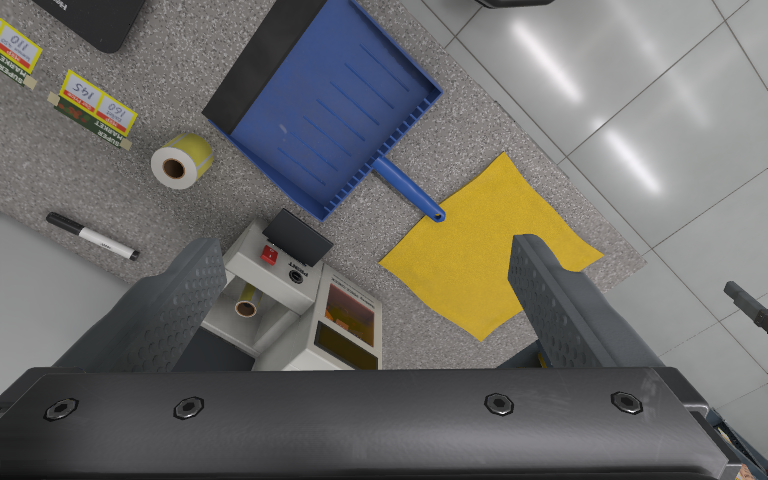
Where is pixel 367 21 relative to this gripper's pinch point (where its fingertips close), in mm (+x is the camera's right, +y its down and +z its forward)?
(-13, -275, 351)

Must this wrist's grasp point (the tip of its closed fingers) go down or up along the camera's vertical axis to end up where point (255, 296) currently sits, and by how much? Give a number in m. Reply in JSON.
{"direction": "down", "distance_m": 0.078}

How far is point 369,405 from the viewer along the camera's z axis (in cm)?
6.8

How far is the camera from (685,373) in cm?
215.1

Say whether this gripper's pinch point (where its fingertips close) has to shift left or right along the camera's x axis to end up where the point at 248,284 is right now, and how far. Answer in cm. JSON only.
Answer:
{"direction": "left", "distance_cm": 20.3}

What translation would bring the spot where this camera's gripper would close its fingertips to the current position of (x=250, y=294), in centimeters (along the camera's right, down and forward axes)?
(-19.3, 7.4, 46.5)

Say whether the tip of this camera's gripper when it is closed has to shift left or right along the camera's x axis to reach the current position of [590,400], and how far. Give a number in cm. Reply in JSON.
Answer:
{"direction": "right", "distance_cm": 4.1}

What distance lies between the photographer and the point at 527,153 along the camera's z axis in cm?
60.5

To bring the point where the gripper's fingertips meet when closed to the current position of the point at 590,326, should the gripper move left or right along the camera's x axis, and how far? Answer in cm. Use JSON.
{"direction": "right", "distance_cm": 5.9}

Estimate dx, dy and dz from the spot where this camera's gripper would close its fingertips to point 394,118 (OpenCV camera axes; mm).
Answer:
(21, -174, 412)

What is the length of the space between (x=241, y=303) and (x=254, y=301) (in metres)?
0.030

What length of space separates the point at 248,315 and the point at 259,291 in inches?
1.55

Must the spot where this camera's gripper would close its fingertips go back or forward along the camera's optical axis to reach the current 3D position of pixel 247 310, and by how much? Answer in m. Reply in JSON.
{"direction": "forward", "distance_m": 0.475}

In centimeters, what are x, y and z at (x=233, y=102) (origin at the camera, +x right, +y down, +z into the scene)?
(-20.1, -18.4, 56.2)

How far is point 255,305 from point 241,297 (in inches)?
0.99

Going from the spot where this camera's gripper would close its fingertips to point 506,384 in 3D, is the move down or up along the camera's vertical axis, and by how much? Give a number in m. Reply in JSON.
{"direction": "down", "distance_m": 0.018}

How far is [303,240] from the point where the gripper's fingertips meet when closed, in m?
0.481

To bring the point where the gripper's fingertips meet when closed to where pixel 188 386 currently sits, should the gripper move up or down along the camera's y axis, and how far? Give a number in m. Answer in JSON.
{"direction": "down", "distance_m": 0.018}

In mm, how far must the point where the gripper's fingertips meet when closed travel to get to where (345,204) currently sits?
489

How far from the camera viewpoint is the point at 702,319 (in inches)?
77.37
